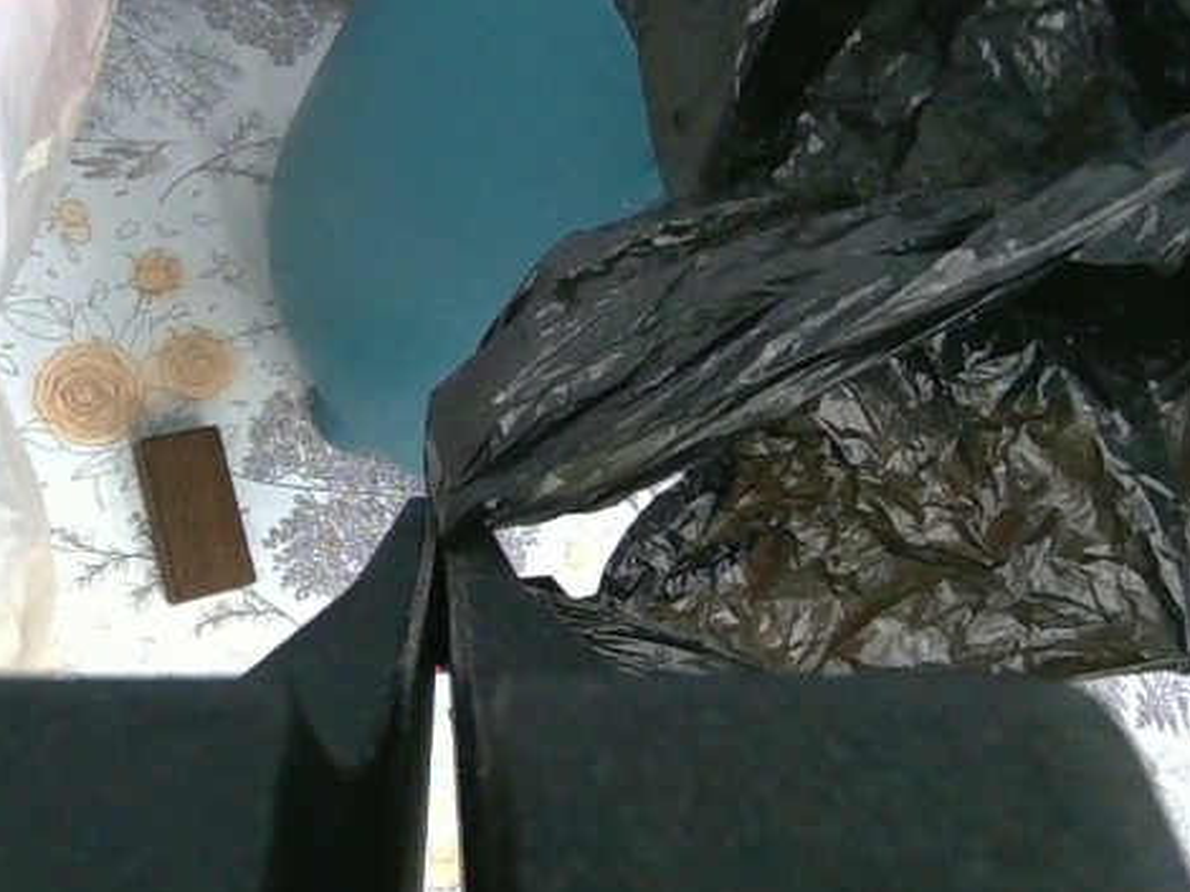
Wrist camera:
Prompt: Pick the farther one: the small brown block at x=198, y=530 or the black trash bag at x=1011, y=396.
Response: The small brown block.

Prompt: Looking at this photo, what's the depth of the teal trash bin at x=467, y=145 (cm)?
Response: Around 26.9 cm.

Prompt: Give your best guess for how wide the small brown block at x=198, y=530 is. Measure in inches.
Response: Around 1.2 in.

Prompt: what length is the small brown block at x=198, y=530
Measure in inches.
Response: Around 2.3 in.

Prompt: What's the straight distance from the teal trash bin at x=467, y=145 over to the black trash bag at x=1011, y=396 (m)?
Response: Around 0.138 m.

